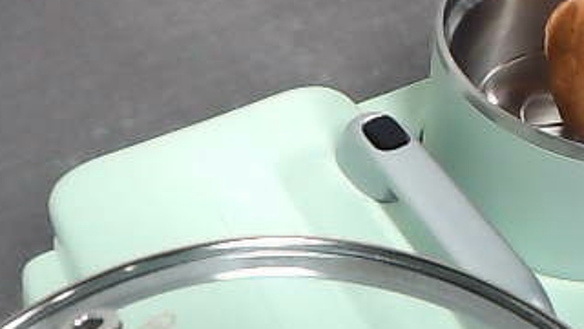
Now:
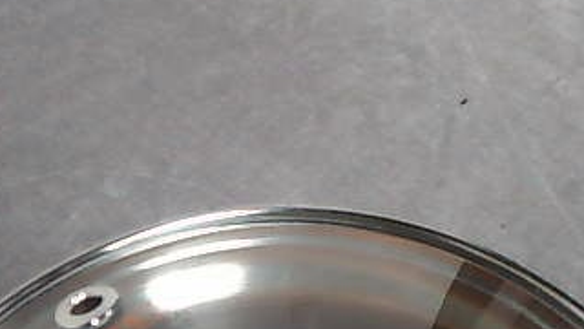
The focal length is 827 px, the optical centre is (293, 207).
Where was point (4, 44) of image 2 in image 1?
out of view
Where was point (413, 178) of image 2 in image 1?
out of view
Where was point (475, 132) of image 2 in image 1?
out of view
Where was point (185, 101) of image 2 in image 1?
out of view
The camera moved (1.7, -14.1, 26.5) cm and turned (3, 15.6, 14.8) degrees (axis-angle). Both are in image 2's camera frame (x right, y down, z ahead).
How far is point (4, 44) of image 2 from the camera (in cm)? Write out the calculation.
Same point in image 1: out of view, so can't triangulate
Estimated depth ≈ 47.8 cm
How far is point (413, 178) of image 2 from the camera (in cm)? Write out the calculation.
Same point in image 1: out of view, so can't triangulate
Estimated depth ≈ 40.8 cm
